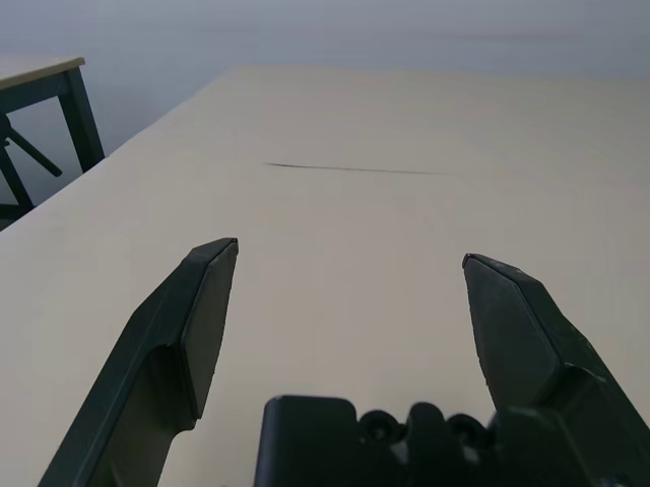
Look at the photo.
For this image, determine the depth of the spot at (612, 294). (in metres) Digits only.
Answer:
0.241
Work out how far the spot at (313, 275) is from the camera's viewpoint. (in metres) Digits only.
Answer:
0.272
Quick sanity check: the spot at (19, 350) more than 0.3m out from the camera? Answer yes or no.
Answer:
no
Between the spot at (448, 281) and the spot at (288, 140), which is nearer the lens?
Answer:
spot at (448, 281)
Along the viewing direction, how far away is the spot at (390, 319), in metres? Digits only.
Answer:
0.233
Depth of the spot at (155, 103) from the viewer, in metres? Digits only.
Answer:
1.000
